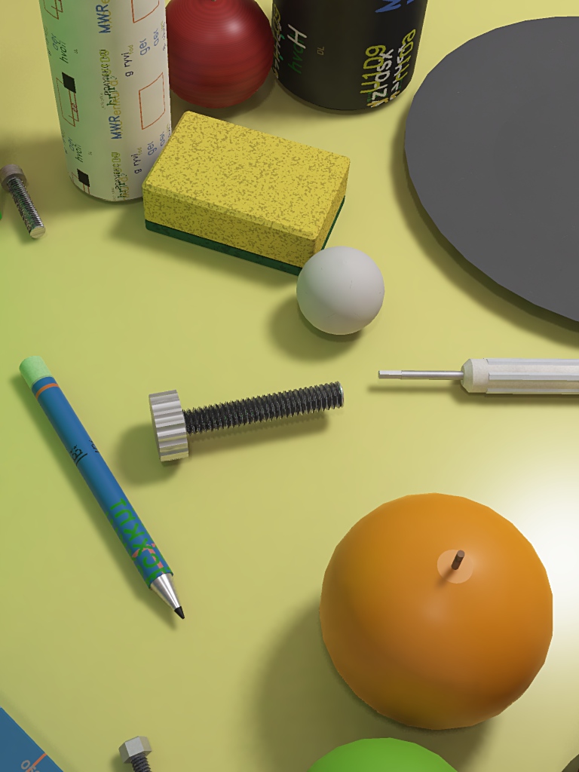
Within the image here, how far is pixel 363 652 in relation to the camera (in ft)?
1.147

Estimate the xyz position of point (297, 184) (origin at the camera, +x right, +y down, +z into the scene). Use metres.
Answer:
(0.004, -0.095, 0.495)

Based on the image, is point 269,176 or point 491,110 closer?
point 269,176

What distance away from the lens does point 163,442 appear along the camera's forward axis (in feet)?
1.404

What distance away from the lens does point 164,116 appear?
496 millimetres

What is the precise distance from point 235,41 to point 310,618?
284mm

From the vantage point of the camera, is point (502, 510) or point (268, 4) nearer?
point (502, 510)

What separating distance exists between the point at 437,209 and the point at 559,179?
0.075 meters

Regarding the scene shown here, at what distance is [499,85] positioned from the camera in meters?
0.573

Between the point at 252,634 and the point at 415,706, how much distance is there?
83mm

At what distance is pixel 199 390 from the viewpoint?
1.534 feet

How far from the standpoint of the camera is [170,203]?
19.42 inches

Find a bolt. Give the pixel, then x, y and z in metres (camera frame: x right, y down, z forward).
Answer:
[231, 414], at (-0.024, 0.012, 0.441)

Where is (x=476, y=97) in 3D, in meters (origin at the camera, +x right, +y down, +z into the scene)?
(0.100, -0.154, 0.565)

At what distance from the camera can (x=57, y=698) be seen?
0.391 meters

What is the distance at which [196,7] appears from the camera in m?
0.521
